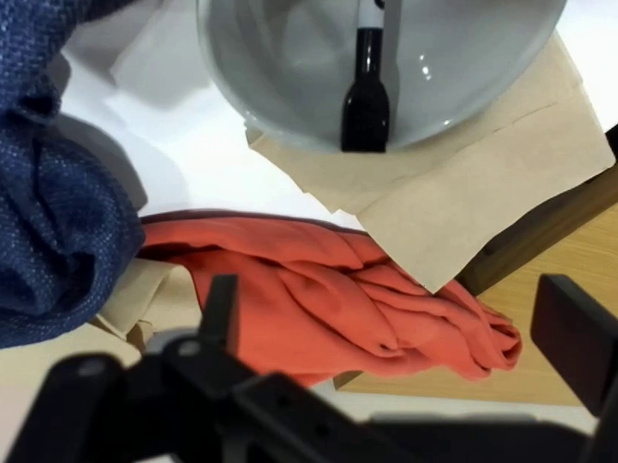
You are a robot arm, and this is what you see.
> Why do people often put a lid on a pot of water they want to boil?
A lid traps heat, so the water boils sooner.
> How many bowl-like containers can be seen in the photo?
There is one bowl-like container.
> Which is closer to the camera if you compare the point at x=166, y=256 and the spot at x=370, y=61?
the spot at x=370, y=61
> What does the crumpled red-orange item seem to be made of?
It seems to be made of soft fabric.
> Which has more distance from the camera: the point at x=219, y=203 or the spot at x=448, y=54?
the point at x=219, y=203
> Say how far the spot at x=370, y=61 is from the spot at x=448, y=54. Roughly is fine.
around 3 cm
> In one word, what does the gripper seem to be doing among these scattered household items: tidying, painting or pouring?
Tidying
